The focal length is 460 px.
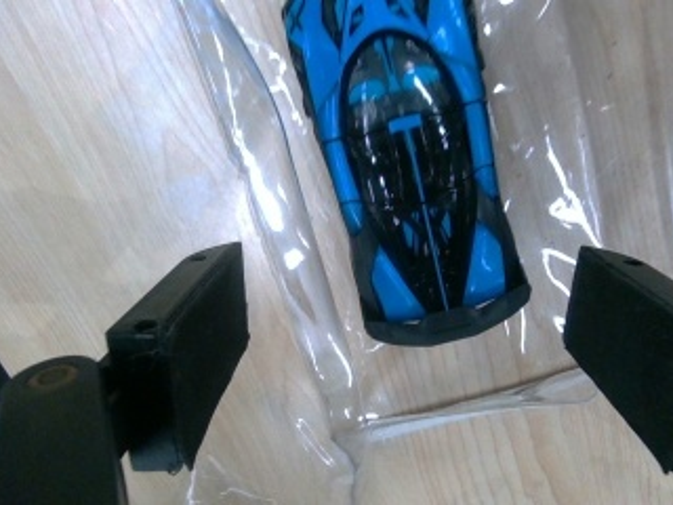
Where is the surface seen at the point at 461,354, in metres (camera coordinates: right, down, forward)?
(0.064, 0.052, 0.229)

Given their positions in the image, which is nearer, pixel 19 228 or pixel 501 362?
pixel 19 228

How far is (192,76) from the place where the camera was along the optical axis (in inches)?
7.35

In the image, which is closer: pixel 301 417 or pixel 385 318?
pixel 385 318

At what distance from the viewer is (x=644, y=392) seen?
7.6 cm

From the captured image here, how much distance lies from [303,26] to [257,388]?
0.168 metres

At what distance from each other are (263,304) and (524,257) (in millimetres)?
125

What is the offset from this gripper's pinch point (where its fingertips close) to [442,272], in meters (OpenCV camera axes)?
(0.027, 0.002, 0.068)

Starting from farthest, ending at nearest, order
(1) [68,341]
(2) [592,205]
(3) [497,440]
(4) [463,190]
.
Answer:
(3) [497,440] → (1) [68,341] → (2) [592,205] → (4) [463,190]

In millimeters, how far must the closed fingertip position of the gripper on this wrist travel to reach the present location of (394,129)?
73

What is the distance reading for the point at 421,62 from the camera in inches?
6.29

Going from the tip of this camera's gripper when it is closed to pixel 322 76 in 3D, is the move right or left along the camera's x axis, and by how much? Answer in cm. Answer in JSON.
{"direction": "left", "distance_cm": 2.0}

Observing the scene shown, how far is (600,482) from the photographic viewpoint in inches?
10.15

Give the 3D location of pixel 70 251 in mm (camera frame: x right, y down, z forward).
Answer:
(-119, 0, 211)

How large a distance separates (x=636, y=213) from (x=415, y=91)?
0.125 meters

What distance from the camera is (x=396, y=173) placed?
0.554 ft

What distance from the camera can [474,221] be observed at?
0.572 ft

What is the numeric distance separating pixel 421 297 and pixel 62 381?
0.139 meters

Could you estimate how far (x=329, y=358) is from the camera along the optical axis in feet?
0.752

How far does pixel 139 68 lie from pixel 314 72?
74mm

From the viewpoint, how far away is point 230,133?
194mm

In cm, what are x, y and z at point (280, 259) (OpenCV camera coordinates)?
(-2.5, 0.3, 21.2)

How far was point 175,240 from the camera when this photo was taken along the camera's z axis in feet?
0.687

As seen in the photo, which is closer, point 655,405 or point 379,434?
point 655,405

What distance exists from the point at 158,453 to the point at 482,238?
13.9cm

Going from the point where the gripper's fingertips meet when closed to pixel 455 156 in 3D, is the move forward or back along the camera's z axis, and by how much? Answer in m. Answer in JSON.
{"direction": "forward", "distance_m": 0.055}

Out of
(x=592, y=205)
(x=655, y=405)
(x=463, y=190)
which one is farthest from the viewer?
(x=592, y=205)
